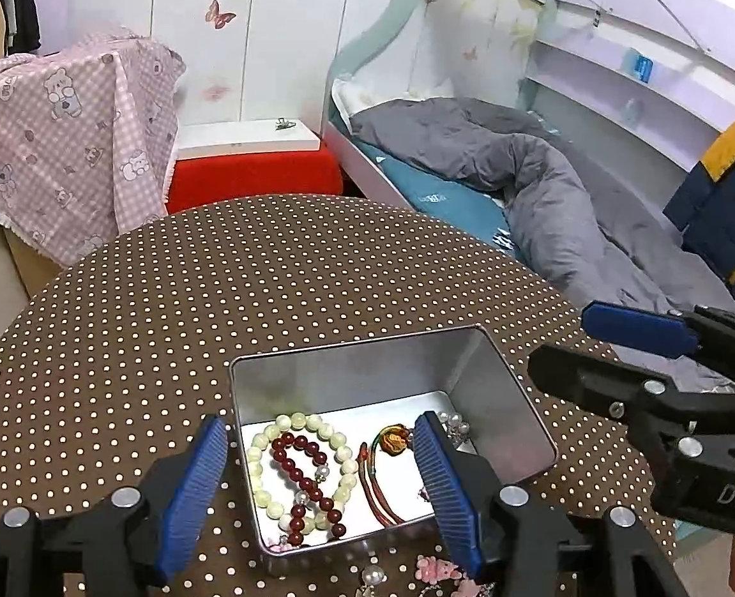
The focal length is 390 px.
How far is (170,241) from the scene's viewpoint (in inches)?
13.10

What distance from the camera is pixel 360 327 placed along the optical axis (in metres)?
0.30

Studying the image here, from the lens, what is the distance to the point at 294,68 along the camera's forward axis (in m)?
1.46

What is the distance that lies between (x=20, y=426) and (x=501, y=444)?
11.87 inches

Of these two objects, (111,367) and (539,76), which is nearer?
(111,367)

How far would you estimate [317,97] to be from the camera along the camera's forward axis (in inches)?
62.68

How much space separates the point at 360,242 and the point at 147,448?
0.872 feet

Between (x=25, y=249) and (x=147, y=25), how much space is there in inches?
38.06

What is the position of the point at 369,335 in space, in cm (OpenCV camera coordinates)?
(0.2, 2.8, 29.6)

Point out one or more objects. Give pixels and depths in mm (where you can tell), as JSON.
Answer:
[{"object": "pink checked cloth", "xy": [62, 138], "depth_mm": 673}, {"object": "dark red bead bracelet", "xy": [311, 489]}, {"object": "pale green bead bracelet", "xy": [256, 470]}, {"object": "brown polka-dot round table", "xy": [190, 323], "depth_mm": 267}, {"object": "grey duvet", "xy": [541, 195], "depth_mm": 946}, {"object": "open silver tin", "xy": [503, 387], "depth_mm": 207}]

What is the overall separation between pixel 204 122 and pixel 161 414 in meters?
1.60

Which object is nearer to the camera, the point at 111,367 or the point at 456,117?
the point at 111,367

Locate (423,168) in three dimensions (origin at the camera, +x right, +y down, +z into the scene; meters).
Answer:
(0.197, -0.441, 1.281)

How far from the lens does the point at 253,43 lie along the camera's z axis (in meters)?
1.32

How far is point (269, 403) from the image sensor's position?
0.21 m

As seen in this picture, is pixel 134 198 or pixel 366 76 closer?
pixel 134 198

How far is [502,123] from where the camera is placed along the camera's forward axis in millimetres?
1467

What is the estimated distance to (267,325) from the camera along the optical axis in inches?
11.14
